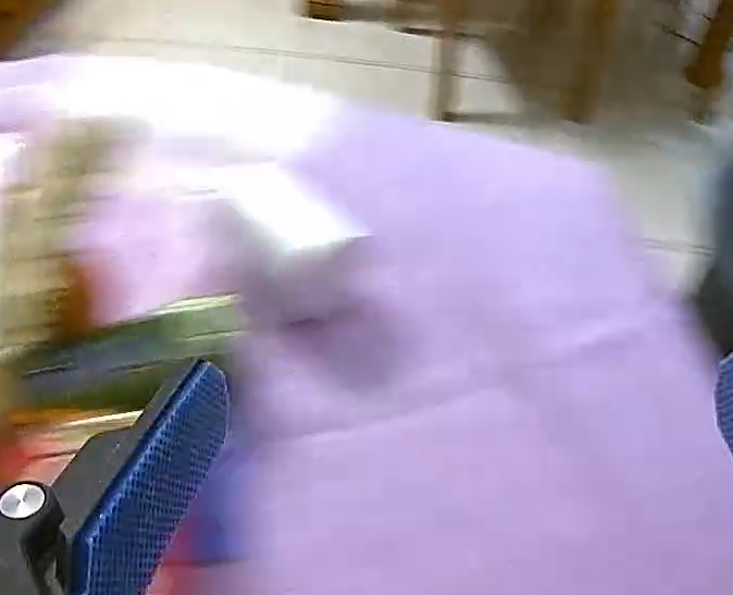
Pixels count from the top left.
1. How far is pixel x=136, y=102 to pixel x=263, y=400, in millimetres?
It's about 179 mm.
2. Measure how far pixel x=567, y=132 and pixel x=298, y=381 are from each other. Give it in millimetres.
Just about 1577 mm.
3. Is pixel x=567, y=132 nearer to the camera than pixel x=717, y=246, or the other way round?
Looks like pixel x=717, y=246.
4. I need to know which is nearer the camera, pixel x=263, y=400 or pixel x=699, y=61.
The closer one is pixel x=263, y=400.
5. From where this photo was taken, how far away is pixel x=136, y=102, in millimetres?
Its depth is about 319 mm.
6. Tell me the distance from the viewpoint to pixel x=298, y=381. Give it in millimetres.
Its depth is about 235 mm.
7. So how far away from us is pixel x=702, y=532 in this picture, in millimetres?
Pixel x=702, y=532 sits about 197 mm away.
